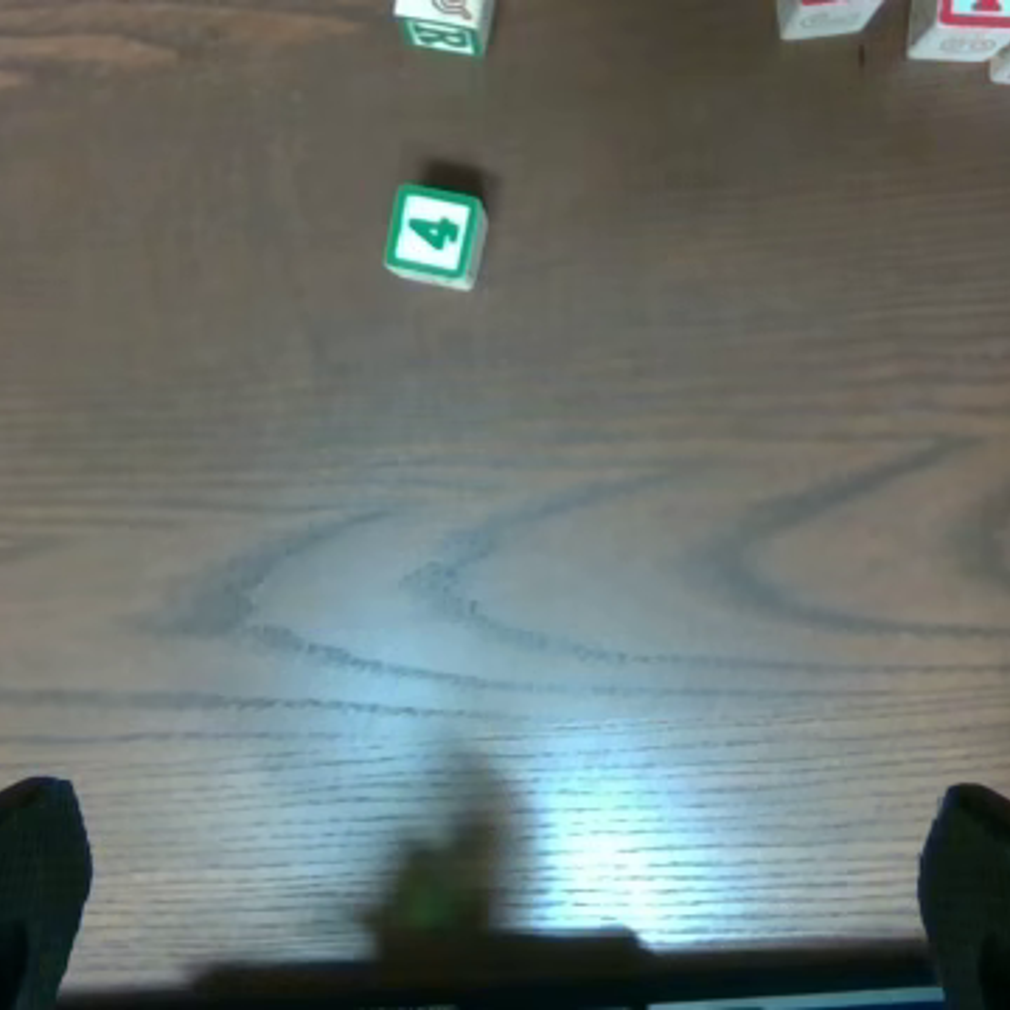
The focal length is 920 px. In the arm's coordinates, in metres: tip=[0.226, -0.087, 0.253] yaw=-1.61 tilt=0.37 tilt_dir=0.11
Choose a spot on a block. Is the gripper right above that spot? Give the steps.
Block: at (441, 223)
Going straight down, the gripper lands at: (532, 529)
Gap right in the image ≈ -0.032 m
Gap up in the image ≈ 0.111 m
Image right, in the arm's axes = (cos(yaw), sin(yaw)) = (cos(-1.61), sin(-1.61)) = (-0.039, -0.999)
Image up, in the arm's axes = (-sin(yaw), cos(yaw)) = (0.999, -0.039)
Move = gap right × image right + gap up × image up = -0.032 × (-0.039, -0.999) + 0.111 × (0.999, -0.039) = (0.112, 0.028) m
Target = tip + move = (0.226, -0.087) + (0.112, 0.028) = (0.338, -0.059) m
Length of the move = √(0.112² + 0.028²) = 0.115 m
Lined up (within 0.02 m)? 0.115 ≥ 0.02, so no
